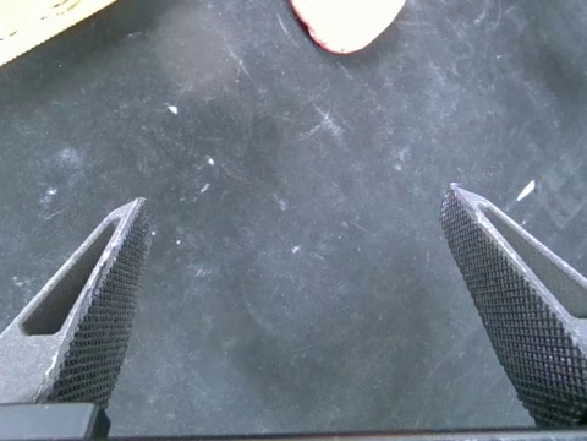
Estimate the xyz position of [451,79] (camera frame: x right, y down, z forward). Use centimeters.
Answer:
(11.6, -10.4, 29.9)

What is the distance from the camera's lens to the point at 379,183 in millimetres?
267

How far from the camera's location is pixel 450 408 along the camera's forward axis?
0.27 m

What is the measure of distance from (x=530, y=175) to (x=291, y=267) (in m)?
0.21

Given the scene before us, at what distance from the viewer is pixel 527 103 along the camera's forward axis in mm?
323

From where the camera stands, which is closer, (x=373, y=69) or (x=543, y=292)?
(x=543, y=292)

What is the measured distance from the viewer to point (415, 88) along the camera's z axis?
0.29 meters

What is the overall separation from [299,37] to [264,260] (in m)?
0.15

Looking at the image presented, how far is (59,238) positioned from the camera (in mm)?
196

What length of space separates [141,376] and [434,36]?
0.30 metres

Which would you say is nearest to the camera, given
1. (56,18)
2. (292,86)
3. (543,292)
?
(543,292)

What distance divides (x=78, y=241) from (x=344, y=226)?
155mm

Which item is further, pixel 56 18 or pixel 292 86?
pixel 292 86

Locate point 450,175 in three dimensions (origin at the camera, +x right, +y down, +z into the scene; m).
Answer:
(0.111, -0.032, 0.289)

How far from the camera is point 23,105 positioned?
19.7 cm

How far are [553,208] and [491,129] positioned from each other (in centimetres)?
8.0

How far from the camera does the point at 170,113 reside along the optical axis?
22.4 cm

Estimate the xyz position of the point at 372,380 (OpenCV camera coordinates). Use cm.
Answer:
(4.9, 9.9, 25.0)

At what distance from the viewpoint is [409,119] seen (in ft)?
0.92

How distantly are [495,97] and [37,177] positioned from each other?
0.32 metres

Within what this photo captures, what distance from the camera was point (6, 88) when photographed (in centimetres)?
19.5

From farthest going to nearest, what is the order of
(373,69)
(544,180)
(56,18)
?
(544,180) → (373,69) → (56,18)

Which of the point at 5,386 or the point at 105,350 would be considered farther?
the point at 105,350
